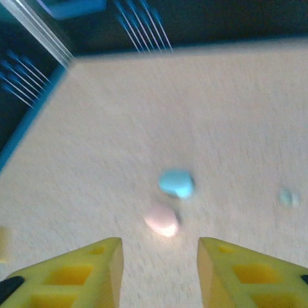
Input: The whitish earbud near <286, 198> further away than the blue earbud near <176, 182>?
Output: No.
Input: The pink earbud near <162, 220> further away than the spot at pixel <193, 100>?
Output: No.
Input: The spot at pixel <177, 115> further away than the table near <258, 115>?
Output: Yes.
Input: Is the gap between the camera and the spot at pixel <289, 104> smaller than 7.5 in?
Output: No.
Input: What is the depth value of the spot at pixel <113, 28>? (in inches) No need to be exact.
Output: Approx. 27 in.
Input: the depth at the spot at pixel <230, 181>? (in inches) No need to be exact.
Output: Approx. 16 in.
